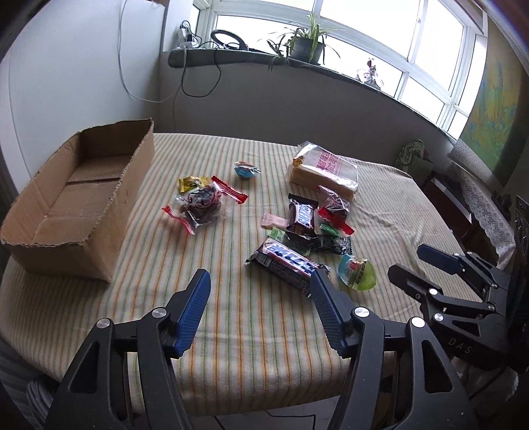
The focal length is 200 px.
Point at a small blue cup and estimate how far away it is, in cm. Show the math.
Location: (246, 170)
Endpoints: (233, 165), (255, 175)
Span in pixels = sqrt((255 - 233)^2 + (175 - 165)^2) = 24 px
Real span: about 3.5 cm
Distance from the camera = focal length * real span / span in pixels = 200 * 3.5 / 24 = 29.2 cm
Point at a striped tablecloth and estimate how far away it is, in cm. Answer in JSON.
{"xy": [231, 318], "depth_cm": 15.3}
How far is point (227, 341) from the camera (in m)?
0.139
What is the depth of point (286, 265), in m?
0.178
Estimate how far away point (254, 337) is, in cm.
14.5
